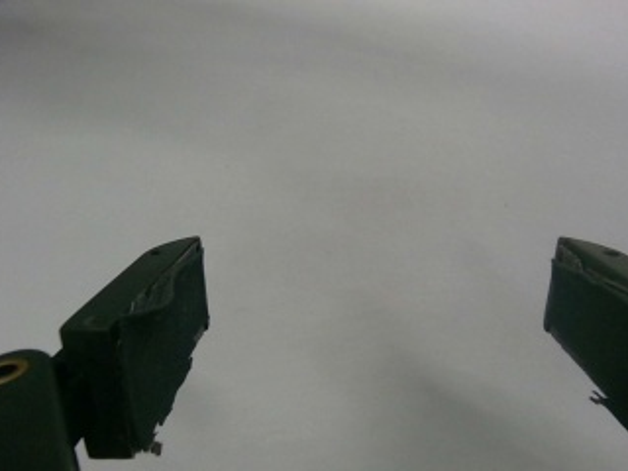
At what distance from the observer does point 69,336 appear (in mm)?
65

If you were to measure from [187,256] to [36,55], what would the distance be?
0.731 feet

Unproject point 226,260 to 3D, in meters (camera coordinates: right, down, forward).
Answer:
(-0.032, 0.009, 0.160)

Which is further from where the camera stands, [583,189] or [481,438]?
[583,189]

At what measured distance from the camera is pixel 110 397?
0.218 ft

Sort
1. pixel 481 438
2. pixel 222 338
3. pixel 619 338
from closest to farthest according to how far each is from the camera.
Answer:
pixel 619 338 < pixel 481 438 < pixel 222 338

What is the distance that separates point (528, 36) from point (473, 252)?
0.510 ft

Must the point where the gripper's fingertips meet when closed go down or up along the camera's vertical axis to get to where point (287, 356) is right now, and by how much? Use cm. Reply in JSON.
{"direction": "down", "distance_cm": 3.2}

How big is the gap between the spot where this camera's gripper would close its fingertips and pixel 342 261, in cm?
4.5

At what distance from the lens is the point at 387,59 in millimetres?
224

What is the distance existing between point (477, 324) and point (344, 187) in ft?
0.245

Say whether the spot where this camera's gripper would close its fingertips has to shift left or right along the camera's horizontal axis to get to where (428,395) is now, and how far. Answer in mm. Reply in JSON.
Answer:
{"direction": "right", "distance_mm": 20}

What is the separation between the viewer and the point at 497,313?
0.142 meters

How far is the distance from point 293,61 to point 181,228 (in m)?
0.114

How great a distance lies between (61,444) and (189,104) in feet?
0.603

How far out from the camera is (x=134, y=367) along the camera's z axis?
6.9 centimetres

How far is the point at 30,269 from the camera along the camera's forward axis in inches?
6.36

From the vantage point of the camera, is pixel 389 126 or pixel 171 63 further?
pixel 171 63

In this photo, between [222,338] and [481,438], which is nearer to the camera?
[481,438]

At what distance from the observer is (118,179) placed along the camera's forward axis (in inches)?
7.27

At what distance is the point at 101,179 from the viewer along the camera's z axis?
0.607 ft

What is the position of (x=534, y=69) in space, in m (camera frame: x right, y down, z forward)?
(0.116, -0.087, 0.216)

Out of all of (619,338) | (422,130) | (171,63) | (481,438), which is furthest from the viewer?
(171,63)

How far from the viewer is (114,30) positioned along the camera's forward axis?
0.830 feet

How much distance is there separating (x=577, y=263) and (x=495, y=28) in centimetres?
21.0

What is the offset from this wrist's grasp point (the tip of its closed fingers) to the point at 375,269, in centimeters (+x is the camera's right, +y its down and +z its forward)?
(0.7, 0.6, 4.2)

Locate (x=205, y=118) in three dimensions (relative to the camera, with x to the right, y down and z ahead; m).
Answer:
(-0.051, -0.055, 0.204)
